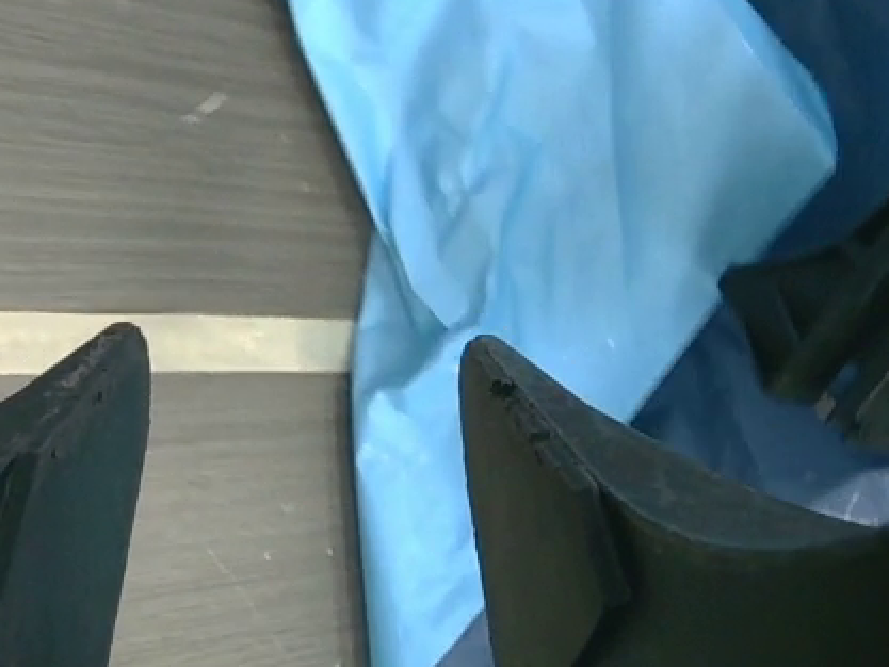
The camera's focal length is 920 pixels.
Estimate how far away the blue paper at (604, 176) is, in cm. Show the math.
Physical span: about 19.8 cm
Endpoints: (369, 208), (831, 146)
Apparent span = sqrt((831 - 369)^2 + (208 - 146)^2) = 466 px
Distance from the camera = focal length * physical span / apparent span = 920 * 19.8 / 466 = 39.1 cm
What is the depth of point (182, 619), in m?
0.392
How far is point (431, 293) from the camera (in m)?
0.419
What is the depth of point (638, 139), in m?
0.408
